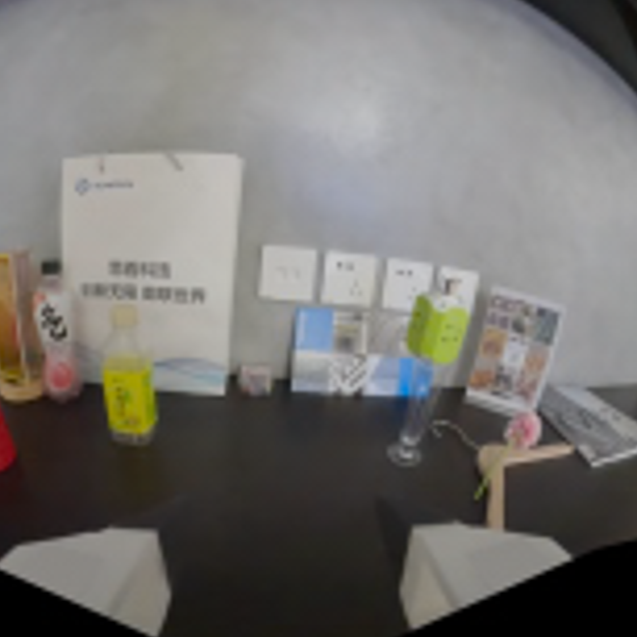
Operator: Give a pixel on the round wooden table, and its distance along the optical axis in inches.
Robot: round wooden table not found
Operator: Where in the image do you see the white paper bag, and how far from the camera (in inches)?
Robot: (151, 268), 17.9 in
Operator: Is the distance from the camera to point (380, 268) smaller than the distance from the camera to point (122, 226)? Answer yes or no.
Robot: no
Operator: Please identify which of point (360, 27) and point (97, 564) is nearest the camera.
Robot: point (97, 564)
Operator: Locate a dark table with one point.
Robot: (268, 485)
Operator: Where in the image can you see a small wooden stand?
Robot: (518, 460)
